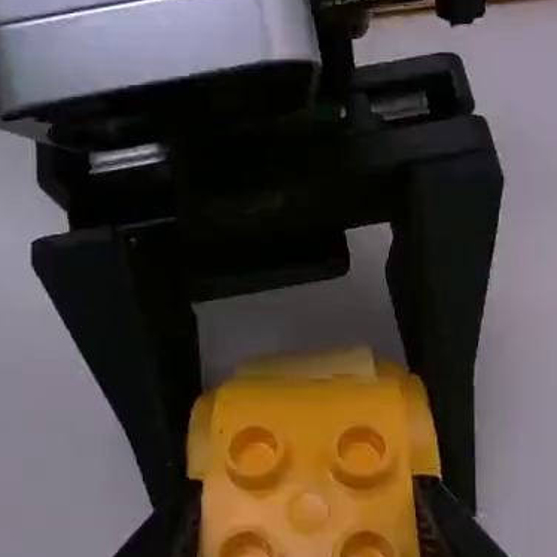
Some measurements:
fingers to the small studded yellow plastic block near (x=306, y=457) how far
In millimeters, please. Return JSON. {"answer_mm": 12}
